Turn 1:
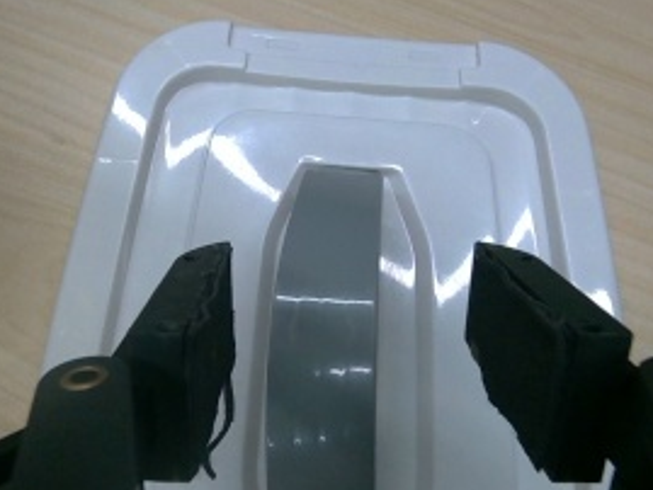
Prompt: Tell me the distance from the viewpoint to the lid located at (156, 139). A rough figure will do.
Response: 0.18 m.

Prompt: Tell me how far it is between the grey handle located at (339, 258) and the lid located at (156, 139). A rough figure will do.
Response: 0.09 m.

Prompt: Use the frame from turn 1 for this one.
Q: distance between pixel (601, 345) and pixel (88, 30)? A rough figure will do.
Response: 0.21 m.

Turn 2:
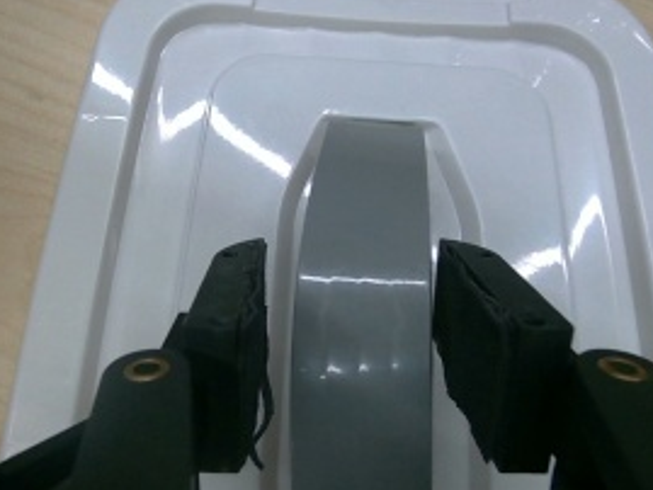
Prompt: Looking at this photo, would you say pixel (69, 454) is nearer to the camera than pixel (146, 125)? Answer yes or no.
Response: Yes.

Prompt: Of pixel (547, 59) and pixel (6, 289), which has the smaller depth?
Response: Pixel (6, 289).

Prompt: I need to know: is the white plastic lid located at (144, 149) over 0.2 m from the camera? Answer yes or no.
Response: No.

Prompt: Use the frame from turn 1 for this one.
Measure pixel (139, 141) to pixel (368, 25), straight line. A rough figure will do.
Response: 0.10 m.

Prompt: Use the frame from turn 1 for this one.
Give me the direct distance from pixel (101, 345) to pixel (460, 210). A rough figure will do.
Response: 0.13 m.

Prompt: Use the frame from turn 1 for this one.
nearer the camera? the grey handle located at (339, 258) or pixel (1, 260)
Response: The grey handle located at (339, 258).

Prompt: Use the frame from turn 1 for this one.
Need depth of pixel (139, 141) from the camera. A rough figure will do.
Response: 0.18 m.

